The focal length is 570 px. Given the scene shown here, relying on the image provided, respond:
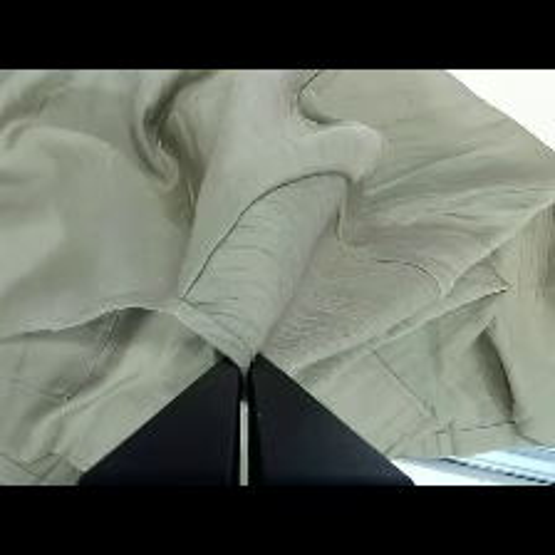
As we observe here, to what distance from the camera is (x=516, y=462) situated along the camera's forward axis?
0.395m

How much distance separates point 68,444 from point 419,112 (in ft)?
1.087

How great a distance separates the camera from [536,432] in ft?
1.234

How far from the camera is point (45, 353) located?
42.1cm

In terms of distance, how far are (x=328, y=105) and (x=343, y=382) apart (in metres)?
0.183

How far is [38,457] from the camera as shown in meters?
0.427

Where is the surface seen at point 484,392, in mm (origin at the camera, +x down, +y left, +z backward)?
(58, -164, -384)

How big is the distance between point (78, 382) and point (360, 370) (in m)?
0.205

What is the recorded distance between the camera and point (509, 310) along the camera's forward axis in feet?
1.174

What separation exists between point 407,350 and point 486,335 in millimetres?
50

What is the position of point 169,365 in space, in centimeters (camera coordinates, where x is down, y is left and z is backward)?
(4.2, 5.1, -40.9)

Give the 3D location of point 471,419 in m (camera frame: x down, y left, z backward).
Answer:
(0.078, -0.158, -0.390)

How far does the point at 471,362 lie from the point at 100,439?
270mm

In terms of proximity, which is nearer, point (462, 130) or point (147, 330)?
point (462, 130)

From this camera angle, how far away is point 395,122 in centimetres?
32.1

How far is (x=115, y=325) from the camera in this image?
0.411 meters

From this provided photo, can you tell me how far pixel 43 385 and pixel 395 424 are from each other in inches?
10.15

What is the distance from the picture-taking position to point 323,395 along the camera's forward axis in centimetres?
39.5

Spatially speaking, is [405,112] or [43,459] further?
[43,459]

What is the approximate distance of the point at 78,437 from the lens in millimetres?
426
